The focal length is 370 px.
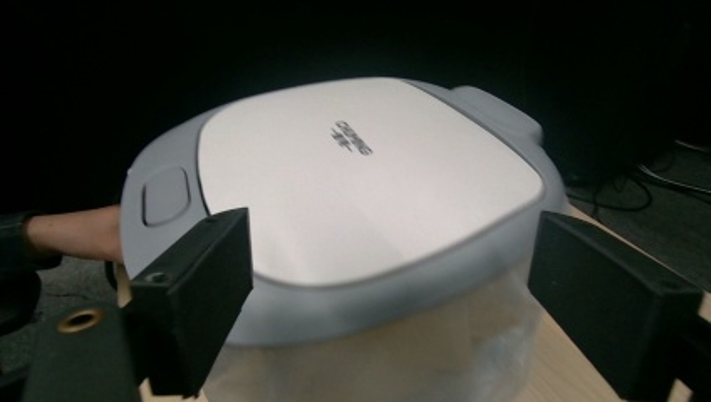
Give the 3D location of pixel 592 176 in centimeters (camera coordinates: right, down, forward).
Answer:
(103.0, -10.4, 156.8)

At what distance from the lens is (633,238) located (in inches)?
55.36

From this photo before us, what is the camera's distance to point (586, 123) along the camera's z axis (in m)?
1.474

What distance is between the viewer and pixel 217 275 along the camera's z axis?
79 mm

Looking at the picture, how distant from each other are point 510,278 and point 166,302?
134mm

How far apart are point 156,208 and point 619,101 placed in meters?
1.654

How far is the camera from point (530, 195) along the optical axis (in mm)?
164

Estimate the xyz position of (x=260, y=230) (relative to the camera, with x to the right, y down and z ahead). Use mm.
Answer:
(-40, 13, 155)

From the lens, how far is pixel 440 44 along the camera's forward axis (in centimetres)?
115.3

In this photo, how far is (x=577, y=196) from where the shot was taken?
1599 millimetres

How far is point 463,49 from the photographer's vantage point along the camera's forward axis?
1.231 meters

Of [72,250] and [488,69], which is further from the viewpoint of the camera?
[488,69]

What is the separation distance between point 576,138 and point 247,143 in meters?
1.675

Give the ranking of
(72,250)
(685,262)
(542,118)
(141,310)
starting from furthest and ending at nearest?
(542,118)
(685,262)
(72,250)
(141,310)

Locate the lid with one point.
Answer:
(361, 176)

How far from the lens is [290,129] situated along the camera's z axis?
213 millimetres

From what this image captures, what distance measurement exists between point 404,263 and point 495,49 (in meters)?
1.412

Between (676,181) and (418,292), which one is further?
(676,181)
